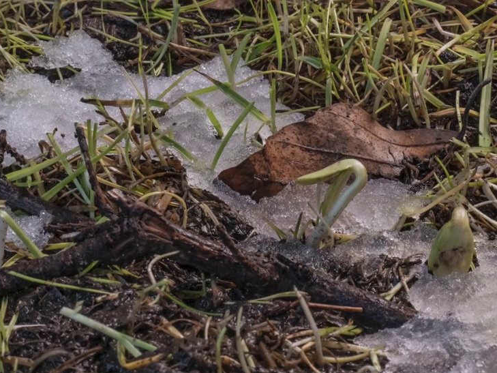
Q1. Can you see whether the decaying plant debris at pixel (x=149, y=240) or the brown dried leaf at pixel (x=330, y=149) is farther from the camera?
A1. The brown dried leaf, I'd say.

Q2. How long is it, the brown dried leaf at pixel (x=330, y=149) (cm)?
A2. Roughly 8.8 centimetres.

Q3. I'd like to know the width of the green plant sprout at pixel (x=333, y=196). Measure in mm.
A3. Maybe 19 millimetres.

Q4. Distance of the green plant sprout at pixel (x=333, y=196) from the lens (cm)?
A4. Looks like 32.1 centimetres.

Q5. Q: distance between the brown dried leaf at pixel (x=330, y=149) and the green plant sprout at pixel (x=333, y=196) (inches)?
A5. ~1.5 inches

